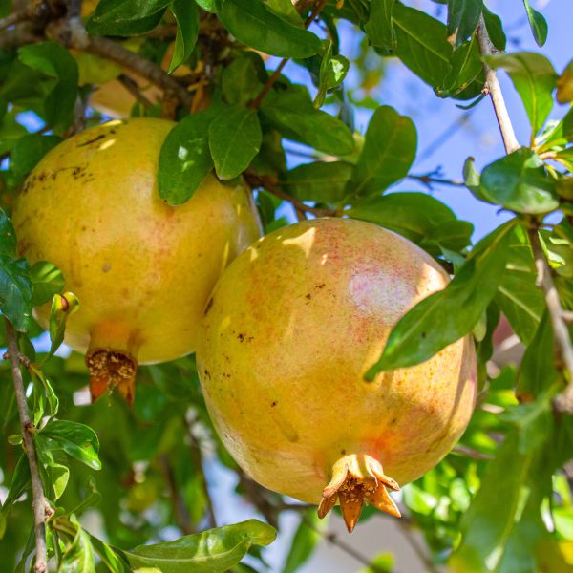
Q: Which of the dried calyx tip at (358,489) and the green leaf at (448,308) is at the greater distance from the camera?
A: The dried calyx tip.
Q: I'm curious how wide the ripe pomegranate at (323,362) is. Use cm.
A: Roughly 9.0 cm.
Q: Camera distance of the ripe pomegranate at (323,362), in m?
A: Roughly 0.425 m.
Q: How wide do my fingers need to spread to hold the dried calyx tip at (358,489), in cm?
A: Roughly 2.5 cm.
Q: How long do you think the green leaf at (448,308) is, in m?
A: Roughly 0.061 m.
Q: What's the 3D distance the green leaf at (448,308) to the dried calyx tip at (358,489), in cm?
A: Roughly 8.9 cm.
